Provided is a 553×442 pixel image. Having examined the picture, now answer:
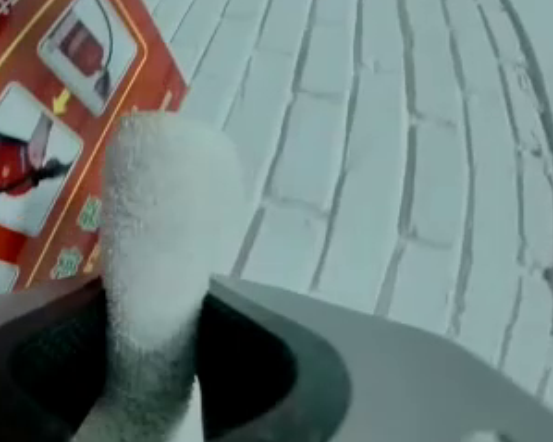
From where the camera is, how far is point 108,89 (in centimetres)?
13.5

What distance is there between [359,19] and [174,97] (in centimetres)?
28.3

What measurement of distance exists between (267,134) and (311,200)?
82 millimetres

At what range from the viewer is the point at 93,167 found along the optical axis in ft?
0.472

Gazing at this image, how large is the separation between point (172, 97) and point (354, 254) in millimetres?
207

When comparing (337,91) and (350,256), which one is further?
(337,91)

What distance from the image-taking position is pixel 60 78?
9.8cm

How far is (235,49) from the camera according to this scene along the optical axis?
0.316m

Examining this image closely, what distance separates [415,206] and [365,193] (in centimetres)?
4.8

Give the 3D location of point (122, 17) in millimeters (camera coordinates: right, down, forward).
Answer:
(-89, -127, 125)

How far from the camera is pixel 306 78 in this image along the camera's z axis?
30.4 cm

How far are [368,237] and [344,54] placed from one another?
21.2 cm

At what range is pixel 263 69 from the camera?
1.011ft

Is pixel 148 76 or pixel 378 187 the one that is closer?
pixel 148 76

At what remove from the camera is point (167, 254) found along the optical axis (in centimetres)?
8.2

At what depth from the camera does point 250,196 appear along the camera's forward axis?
0.271m

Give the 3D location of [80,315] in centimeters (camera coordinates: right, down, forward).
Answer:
(-5.0, 2.9, 6.5)

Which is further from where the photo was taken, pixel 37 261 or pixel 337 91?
pixel 337 91

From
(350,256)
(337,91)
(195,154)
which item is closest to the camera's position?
(195,154)

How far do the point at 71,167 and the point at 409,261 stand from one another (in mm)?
271

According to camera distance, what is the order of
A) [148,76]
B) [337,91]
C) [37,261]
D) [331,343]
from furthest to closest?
[337,91]
[148,76]
[37,261]
[331,343]

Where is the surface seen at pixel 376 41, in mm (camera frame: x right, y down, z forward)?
(140, -208, 318)

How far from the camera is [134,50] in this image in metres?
0.146
